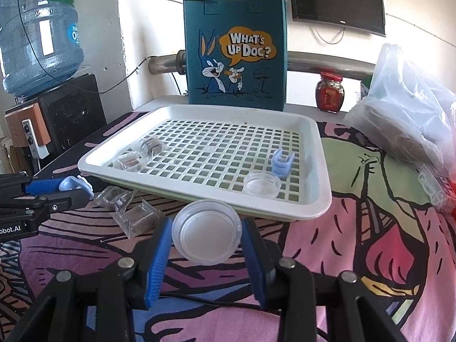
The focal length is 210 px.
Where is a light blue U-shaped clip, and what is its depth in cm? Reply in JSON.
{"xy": [281, 164], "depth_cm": 23.5}
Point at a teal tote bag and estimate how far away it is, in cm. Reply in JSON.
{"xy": [235, 38], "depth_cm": 45.3}
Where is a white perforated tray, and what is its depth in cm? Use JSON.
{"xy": [215, 144], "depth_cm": 32.8}
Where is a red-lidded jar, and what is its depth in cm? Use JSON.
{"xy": [330, 92], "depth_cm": 45.2}
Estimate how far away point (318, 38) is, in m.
1.184
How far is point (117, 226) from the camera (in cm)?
20.9
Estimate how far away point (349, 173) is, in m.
0.253
